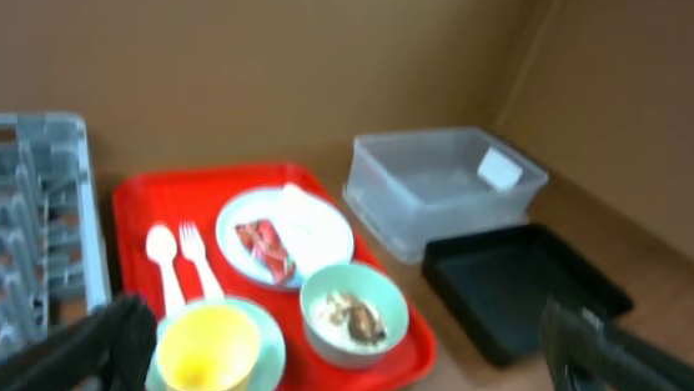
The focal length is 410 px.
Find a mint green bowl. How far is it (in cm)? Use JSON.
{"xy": [353, 277], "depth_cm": 48.7}
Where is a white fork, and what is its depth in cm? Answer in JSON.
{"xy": [192, 246], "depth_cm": 50.0}
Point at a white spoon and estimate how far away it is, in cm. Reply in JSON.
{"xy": [162, 246], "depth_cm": 48.5}
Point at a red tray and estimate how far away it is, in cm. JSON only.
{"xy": [170, 199], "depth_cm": 56.9}
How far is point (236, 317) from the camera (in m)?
0.341
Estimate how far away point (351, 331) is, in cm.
43.6
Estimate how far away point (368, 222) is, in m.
0.625
